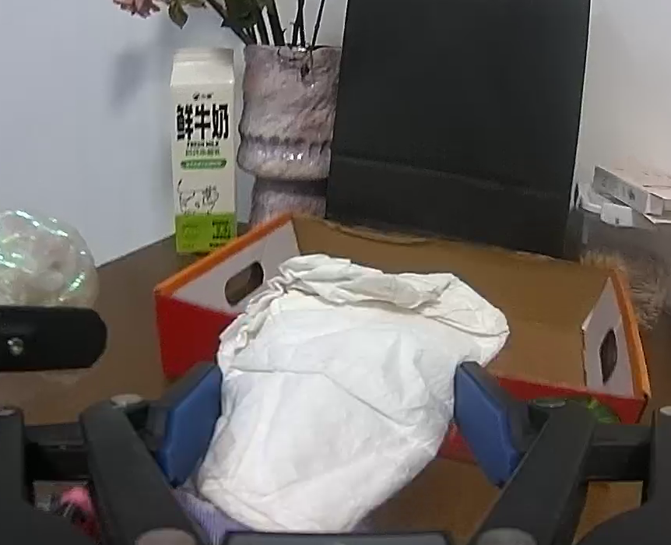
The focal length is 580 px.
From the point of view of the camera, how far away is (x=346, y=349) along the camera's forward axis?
0.143 metres

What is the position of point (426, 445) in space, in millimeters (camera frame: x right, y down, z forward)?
(21, 41, 130)

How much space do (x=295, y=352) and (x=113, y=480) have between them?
77 mm

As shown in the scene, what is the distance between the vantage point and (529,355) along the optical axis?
48.3 cm

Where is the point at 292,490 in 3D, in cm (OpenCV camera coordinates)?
(-0.9, 4.7, 11.8)

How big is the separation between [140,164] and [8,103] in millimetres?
396

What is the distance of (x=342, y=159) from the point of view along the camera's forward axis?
0.609m

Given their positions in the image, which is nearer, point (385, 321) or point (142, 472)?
point (142, 472)

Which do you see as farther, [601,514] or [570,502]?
[601,514]

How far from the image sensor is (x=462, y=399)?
0.430ft

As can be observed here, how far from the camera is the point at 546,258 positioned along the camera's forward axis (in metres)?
0.511

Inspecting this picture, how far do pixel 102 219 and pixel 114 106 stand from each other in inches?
8.02

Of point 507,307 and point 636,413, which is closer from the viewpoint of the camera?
point 636,413

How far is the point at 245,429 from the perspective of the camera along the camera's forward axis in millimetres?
126

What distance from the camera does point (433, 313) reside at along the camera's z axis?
6.33 inches

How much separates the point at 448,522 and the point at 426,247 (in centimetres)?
29.8

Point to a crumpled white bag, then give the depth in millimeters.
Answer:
(345, 377), 137 millimeters

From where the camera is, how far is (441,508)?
0.314 m
